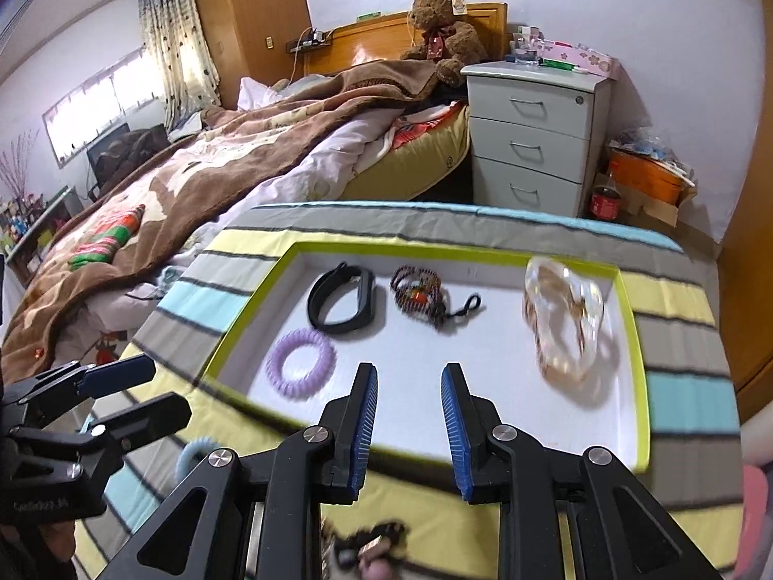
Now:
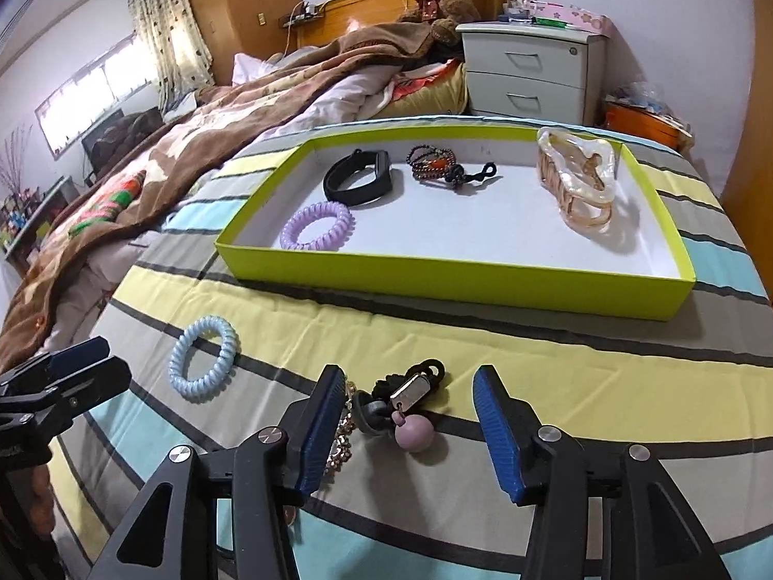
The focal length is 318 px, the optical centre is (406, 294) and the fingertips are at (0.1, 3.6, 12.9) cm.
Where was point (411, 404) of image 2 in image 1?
[375, 555]
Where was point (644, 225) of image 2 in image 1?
[622, 369]
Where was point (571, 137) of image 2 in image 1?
[563, 268]
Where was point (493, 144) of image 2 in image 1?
[481, 267]
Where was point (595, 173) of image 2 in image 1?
[580, 324]
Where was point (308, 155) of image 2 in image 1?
[294, 258]
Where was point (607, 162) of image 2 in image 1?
[592, 316]
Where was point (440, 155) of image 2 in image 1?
[424, 282]
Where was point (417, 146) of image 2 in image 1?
[402, 267]
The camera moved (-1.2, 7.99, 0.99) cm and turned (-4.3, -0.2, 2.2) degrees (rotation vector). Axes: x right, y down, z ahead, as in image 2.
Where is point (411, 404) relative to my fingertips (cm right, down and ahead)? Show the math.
Same point in image 1: (375, 555)
Lens distortion: too large to triangulate
Depth ≈ 11.9 cm
Right of the camera ≈ 0.2 cm
Down from the camera ≈ 4.3 cm
From the fingertips = (right, down, depth) - fingertips = (0.2, 4.3, 11.9) - (0.1, 3.6, 12.9) = (0.1, 0.7, -1.0) cm
Between the fingers? yes
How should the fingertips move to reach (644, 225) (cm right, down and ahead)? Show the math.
Same point in image 1: (622, 369)
Lens distortion: too large to triangulate
Depth ≈ 16.4 cm
Right of the camera ≈ 15.8 cm
Down from the camera ≈ -4.6 cm
From the fingertips = (right, down, depth) - fingertips = (15.8, -4.6, 16.4) - (0.1, 3.6, 12.9) = (15.7, -8.2, 3.5) cm
Between the fingers? no
